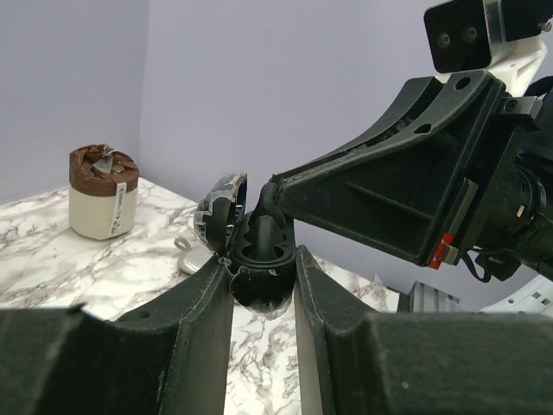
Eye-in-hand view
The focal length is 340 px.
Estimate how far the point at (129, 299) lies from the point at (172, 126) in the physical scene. I'd say 468 millimeters.
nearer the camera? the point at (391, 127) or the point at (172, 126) The point at (391, 127), it seems.
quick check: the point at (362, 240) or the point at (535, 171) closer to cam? The point at (362, 240), I think.
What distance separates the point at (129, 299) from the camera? The camera is 487 millimeters from the point at (129, 299).
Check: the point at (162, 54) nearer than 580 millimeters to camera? no
